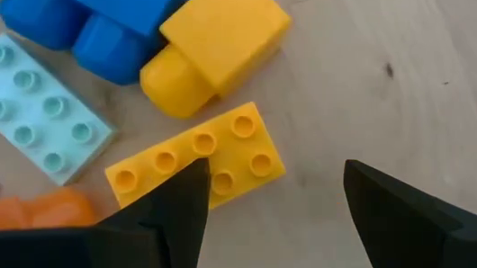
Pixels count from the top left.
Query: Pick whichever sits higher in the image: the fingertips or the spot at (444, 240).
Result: In the image, the fingertips appear higher than the spot at (444, 240).
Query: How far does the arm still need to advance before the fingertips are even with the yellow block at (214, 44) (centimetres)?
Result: Looks like 0.6 cm.
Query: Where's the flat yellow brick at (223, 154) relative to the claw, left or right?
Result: Left, as far as I can tell.
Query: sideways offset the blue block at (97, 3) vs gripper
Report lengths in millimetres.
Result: Close to 63 mm left.
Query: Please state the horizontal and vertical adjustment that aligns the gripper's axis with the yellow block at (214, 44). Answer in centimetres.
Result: Move 2.3 cm left and 4.6 cm up.
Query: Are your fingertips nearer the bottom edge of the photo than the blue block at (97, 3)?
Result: Yes.
